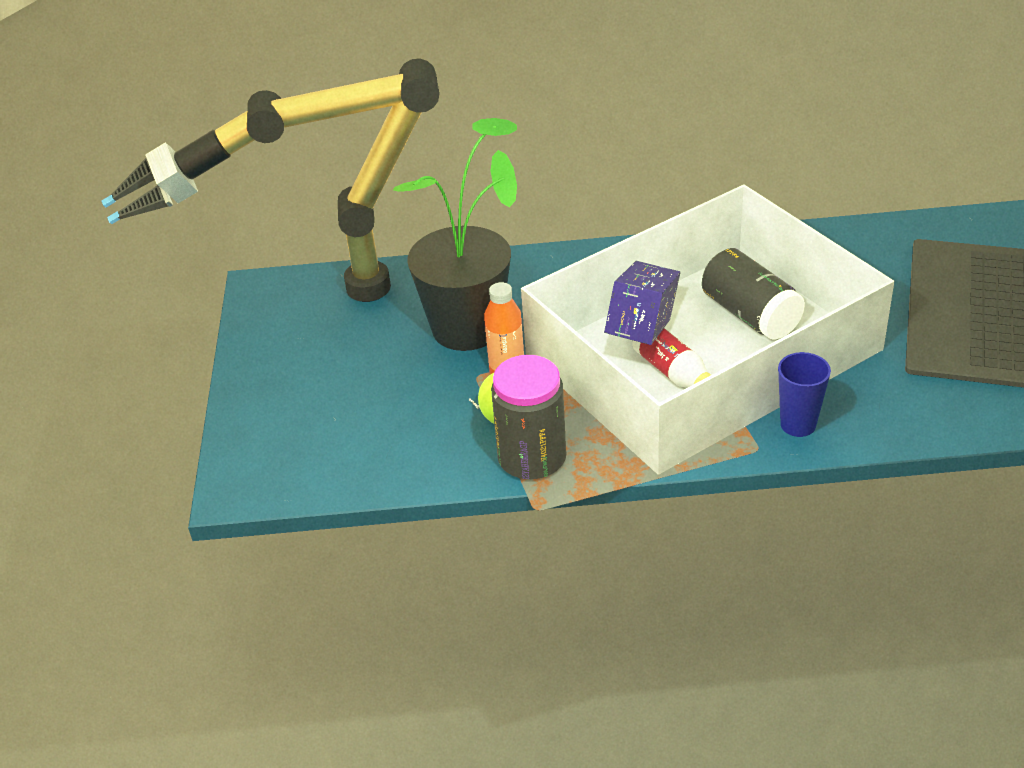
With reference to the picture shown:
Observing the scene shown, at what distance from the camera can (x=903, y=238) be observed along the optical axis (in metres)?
2.059

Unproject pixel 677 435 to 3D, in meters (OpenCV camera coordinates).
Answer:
(0.209, 0.065, 1.693)

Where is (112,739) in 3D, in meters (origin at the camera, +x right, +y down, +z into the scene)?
(-0.686, 0.610, 2.300)

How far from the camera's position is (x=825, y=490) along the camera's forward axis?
8.626 ft

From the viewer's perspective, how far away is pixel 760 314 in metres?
1.857

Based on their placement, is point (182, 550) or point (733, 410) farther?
point (182, 550)

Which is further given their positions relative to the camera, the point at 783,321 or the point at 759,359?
the point at 783,321

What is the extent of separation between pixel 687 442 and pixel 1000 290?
56.6 centimetres

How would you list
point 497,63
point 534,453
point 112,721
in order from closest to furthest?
point 534,453, point 112,721, point 497,63

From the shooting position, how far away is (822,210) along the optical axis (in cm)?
333.2

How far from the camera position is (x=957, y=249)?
6.595 feet

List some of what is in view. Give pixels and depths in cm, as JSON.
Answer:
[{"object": "cup", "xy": [801, 391], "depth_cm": 168.8}, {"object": "bottle", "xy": [673, 359], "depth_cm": 180.9}]

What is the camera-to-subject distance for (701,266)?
6.634 ft

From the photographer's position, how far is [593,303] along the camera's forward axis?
1926 mm

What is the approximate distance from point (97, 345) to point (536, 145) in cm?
128.5

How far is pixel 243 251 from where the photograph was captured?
335.5 cm

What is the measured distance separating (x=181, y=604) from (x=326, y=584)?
0.895ft

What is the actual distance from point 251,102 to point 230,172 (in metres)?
1.822
